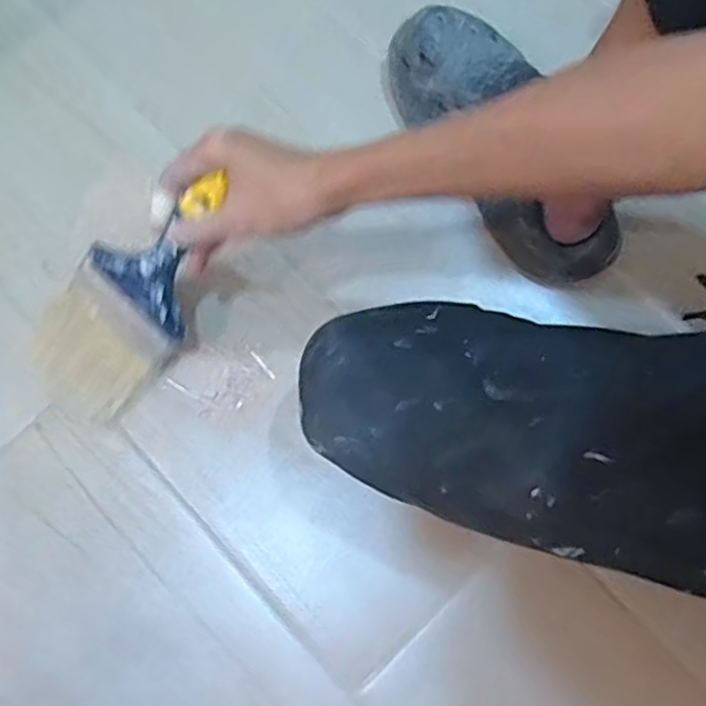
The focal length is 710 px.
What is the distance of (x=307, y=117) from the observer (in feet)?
2.24

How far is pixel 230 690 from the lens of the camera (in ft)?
1.79

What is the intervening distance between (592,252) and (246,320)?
30.0 centimetres

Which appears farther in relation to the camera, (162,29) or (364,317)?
(162,29)

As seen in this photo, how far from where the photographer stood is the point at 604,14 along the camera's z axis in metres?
0.67

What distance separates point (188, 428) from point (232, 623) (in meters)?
0.16

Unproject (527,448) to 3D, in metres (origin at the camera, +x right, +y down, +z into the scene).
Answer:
(0.106, 0.058, 0.433)

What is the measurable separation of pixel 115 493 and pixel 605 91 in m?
0.46

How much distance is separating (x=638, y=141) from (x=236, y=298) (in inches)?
14.25

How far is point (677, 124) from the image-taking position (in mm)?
353

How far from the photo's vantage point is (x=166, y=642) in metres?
0.56

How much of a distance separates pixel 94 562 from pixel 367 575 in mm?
218

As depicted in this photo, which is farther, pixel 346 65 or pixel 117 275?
pixel 346 65

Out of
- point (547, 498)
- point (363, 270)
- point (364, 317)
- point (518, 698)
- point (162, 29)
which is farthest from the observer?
point (162, 29)

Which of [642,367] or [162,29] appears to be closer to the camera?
[642,367]

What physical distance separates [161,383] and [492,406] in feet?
0.96

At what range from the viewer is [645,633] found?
1.836ft

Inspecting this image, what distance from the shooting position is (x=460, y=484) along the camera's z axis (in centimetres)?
44.5

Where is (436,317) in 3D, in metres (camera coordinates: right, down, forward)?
(0.056, -0.024, 0.481)

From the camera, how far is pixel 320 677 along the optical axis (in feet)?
1.80

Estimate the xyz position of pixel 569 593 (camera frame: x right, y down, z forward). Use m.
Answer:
(0.172, 0.192, 0.569)

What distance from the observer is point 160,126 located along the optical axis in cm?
66.6

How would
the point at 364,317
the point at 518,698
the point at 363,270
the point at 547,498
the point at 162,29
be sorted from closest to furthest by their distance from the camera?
1. the point at 547,498
2. the point at 364,317
3. the point at 518,698
4. the point at 363,270
5. the point at 162,29
